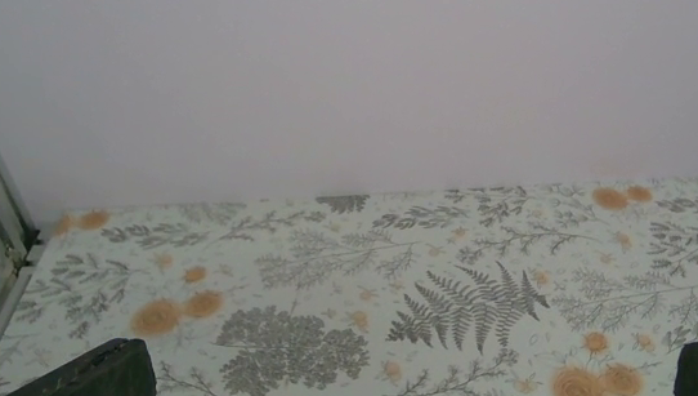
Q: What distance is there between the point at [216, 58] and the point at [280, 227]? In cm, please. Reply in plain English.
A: The point at [216, 58] and the point at [280, 227] sit about 18.3 cm from each other.
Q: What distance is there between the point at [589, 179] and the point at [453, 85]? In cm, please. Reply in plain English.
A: The point at [589, 179] and the point at [453, 85] sit about 22.6 cm from each other.
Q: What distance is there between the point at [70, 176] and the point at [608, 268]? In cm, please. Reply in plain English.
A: The point at [70, 176] and the point at [608, 268] sit about 55.5 cm from each other.
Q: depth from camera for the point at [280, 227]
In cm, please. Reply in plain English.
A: The camera sees the point at [280, 227] at a depth of 59.7 cm.
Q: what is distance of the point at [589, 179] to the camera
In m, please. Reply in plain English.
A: The estimated depth of the point at [589, 179] from the camera is 0.646 m.
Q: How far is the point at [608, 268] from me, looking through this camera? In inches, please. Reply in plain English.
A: The z-distance from the camera to the point at [608, 268] is 21.3 in.
